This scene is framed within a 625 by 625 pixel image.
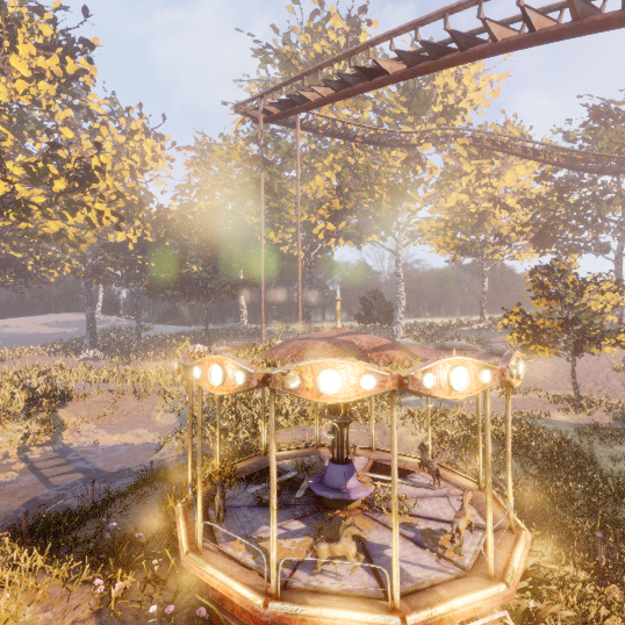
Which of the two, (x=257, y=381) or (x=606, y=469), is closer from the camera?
(x=257, y=381)

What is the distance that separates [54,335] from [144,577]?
81.8 metres

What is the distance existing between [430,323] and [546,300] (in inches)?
1376

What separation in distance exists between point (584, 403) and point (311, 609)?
65.5 ft

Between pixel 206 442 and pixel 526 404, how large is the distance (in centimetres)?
1681

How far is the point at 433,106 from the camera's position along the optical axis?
41.4 metres

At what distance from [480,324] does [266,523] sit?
42.5 m

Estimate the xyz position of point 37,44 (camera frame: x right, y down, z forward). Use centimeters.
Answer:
(-2156, -2095, 2794)

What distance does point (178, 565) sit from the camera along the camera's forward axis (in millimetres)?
8273

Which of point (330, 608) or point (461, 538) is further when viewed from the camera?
point (461, 538)

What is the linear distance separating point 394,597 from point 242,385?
3.95 m

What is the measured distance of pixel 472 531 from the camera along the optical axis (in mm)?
7763

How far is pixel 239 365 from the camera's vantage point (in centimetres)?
601

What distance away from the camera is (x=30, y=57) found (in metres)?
26.5

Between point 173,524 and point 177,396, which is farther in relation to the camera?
point 177,396

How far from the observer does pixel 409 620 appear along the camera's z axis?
5.48 m

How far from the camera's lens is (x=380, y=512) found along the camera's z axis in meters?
8.87

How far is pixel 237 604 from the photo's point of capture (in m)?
6.55

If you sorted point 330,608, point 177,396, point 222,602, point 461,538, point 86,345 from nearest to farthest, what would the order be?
point 330,608, point 222,602, point 461,538, point 177,396, point 86,345

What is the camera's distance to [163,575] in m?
7.89

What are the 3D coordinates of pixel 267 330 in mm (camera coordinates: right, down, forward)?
(-7802, 3092, 62919)

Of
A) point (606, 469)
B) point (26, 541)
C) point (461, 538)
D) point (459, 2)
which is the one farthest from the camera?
point (606, 469)

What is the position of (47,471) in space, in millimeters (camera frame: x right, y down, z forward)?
(-11388, 6791, 15233)
